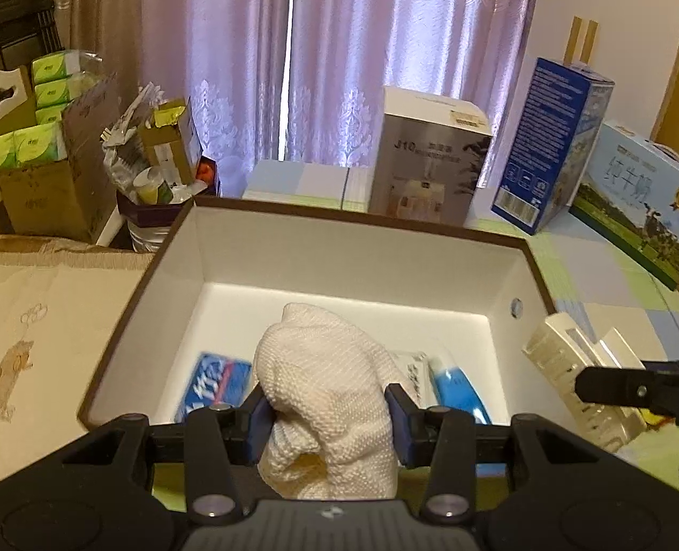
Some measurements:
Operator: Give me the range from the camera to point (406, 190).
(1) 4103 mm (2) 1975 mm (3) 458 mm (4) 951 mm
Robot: 3
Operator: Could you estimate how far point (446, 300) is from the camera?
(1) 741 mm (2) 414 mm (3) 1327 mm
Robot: 2
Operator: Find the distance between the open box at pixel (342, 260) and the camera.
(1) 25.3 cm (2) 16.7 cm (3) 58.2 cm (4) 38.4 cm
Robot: 4
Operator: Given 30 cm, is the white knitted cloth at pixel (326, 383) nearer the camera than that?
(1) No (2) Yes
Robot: 2
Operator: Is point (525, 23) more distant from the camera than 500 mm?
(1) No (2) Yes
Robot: 2
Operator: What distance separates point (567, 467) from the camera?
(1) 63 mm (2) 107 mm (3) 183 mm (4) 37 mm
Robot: 1
